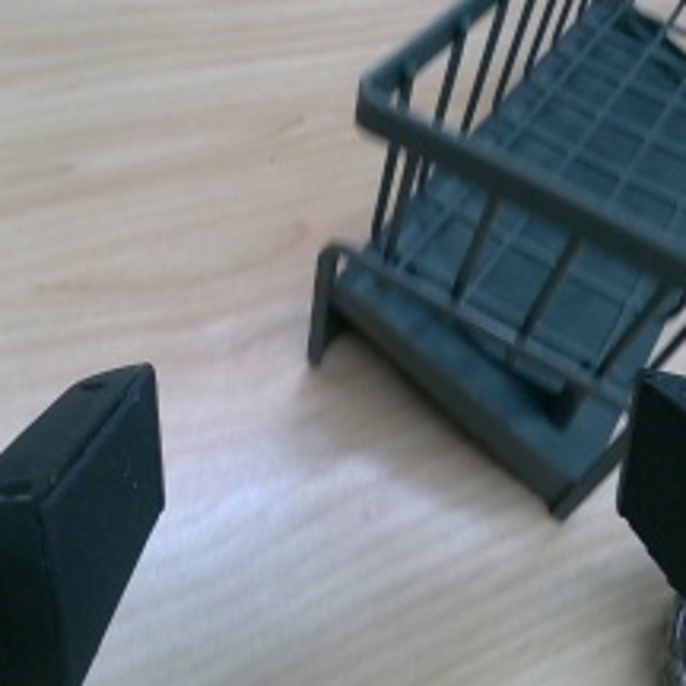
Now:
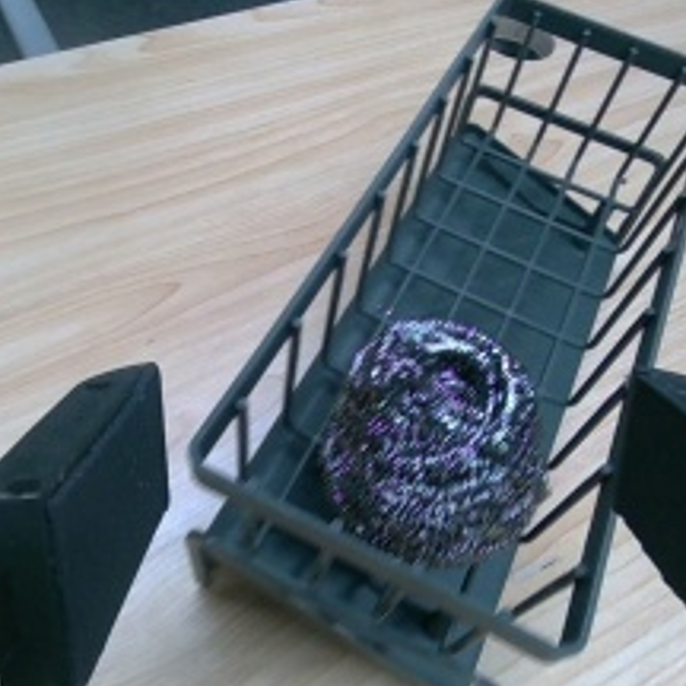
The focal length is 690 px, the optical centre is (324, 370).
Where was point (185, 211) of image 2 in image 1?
[312, 62]
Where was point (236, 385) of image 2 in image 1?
[407, 46]
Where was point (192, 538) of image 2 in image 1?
[326, 256]
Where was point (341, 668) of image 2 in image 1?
[451, 458]
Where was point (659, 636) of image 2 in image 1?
out of view
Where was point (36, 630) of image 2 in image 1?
on the gripper
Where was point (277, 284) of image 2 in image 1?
hidden
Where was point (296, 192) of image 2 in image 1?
hidden
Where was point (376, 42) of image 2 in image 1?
out of view
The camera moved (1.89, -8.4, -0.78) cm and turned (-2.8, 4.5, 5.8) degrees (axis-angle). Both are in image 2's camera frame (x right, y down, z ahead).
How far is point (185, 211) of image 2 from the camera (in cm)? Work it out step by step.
Same point in image 1: (312, 62)
Lens distortion: small
Without the rotation = (312, 62) rotated by (2.8, -4.5, -5.8) degrees = (223, 24)
Disparity in y = 24 - 211 = -187 px
Pixels from centre = 24 - 370 = -346 px
Depth = (focal length * move down - pixels from centre * move ahead) / disparity = (690 * (-8.4) - (-346) * (-0.78)) / (-187) = (-5796 - 269.88) / (-187) = -6065.88 / (-187) = 32.4 cm
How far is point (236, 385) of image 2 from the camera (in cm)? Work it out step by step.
Same point in image 1: (407, 46)
Lens distortion: small
Without the rotation = (407, 46) rotated by (2.8, -4.5, -5.8) degrees = (318, 1)
Disparity in y = 1 - 385 = -384 px
Pixels from centre = 1 - 370 = -369 px
Depth = (focal length * move down - pixels from centre * move ahead) / disparity = (690 * (-8.4) - (-369) * (-0.78)) / (-384) = (-5796 - 287.82) / (-384) = -6083.82 / (-384) = 15.8 cm
